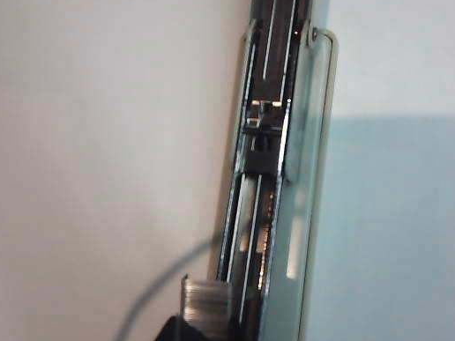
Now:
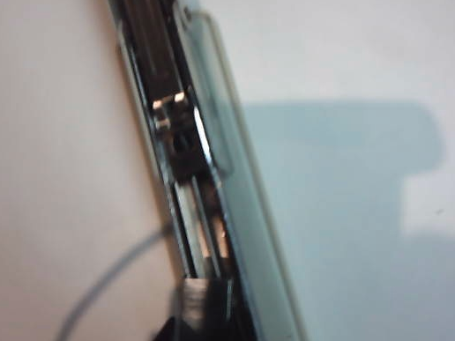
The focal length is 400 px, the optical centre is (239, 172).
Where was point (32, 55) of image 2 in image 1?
[136, 58]
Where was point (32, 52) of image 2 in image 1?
[136, 55]
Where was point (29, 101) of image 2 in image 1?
[132, 99]
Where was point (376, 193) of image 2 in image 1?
out of view
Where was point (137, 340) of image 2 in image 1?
hidden
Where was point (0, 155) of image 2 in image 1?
[104, 147]
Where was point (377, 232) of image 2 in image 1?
out of view
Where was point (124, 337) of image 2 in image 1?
hidden
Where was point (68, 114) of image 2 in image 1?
[165, 112]
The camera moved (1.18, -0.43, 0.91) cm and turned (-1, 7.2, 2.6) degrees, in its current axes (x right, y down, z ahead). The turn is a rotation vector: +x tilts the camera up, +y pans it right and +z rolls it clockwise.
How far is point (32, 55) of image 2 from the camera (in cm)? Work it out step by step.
Same point in image 1: (136, 58)
Lens distortion: small
With the camera's turn undone = (136, 58) rotated by (1, -7.2, -2.6) degrees = (74, 52)
Shift in x = 74 − 32 = 42 px
Pixels from centre = 74 − 239 = -165 px
Depth = (focal length × move right − pixels from centre × move ahead) / shift = (400 × 1.18 − (-165) × 0.91) / 42 = (472 − (-150.15)) / 42 = 622.15 / 42 = 14.8 cm
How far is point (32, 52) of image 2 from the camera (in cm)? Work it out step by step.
Same point in image 1: (136, 55)
Lens distortion: small
With the camera's turn undone = (136, 55) rotated by (1, -7.2, -2.6) degrees = (74, 48)
Shift in x = 74 − 32 = 42 px
Pixels from centre = 74 − 239 = -165 px
Depth = (focal length × move right − pixels from centre × move ahead) / shift = (400 × 1.18 − (-165) × 0.91) / 42 = (472 − (-150.15)) / 42 = 622.15 / 42 = 14.8 cm
